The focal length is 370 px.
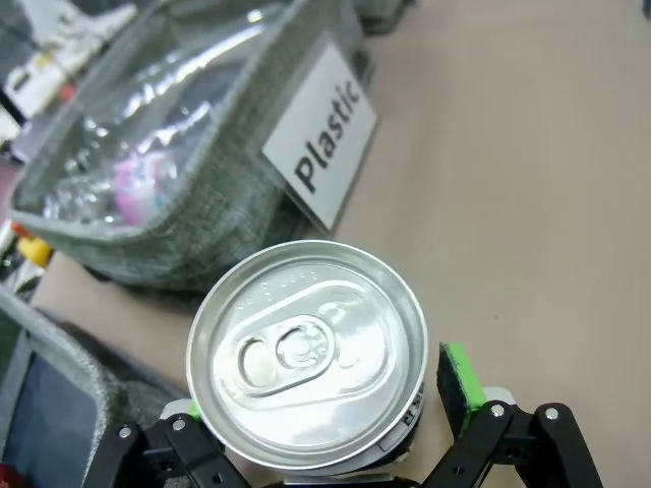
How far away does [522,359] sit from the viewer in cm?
17.6

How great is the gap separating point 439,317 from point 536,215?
0.322 feet

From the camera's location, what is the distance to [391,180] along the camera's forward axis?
25.6 centimetres

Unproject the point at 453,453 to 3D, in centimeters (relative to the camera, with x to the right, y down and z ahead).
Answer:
(3.0, 4.9, 7.7)

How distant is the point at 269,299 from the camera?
0.282 feet

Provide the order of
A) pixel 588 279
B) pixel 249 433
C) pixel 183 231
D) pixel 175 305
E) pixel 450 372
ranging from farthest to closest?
pixel 175 305, pixel 588 279, pixel 183 231, pixel 450 372, pixel 249 433

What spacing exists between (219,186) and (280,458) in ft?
0.413

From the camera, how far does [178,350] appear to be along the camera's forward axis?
222 millimetres

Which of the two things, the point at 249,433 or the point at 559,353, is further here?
the point at 559,353

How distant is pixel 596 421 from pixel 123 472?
0.211 m

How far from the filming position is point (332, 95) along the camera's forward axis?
0.232 m

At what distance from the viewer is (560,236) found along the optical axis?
20.5 cm

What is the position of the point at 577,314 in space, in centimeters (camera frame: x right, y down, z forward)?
(14.3, 3.7, 17.9)

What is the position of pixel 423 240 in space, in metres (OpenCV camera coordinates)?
(0.058, -0.007, 0.226)

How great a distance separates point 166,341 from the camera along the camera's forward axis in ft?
0.745

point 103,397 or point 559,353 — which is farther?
point 559,353

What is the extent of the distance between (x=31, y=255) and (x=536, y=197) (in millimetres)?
665

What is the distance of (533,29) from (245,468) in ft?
1.645

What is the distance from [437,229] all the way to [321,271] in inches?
6.23

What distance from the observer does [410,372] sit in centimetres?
7.4

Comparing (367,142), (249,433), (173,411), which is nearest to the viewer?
(249,433)

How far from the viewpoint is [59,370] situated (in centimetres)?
21.9

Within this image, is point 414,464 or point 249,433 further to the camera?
point 414,464
